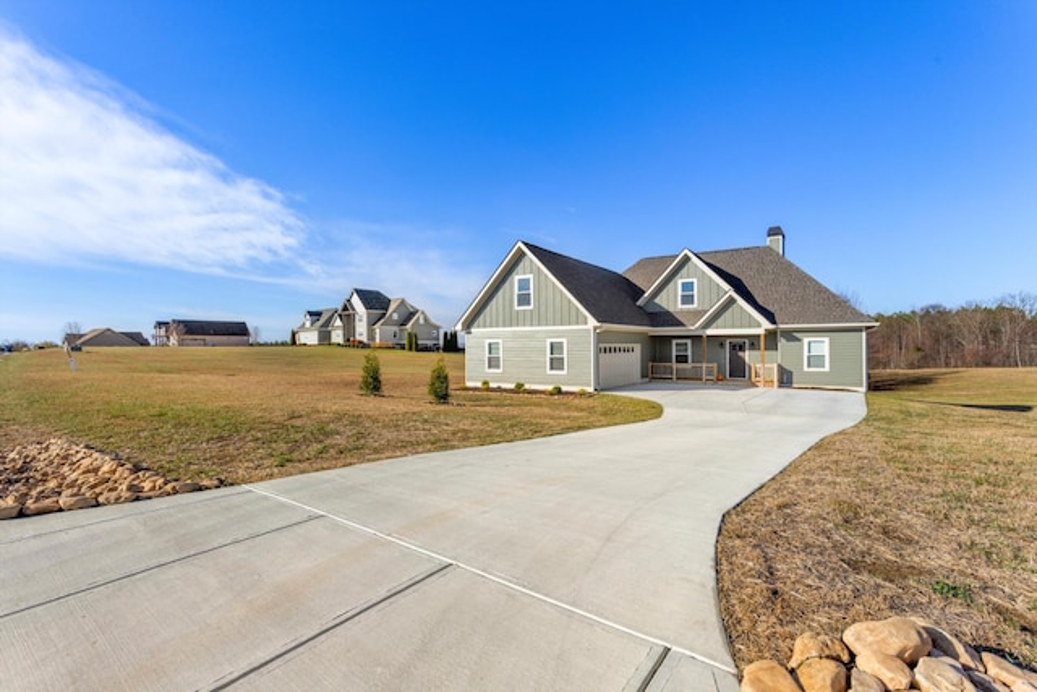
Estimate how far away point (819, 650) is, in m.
2.58
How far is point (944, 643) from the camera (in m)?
2.57
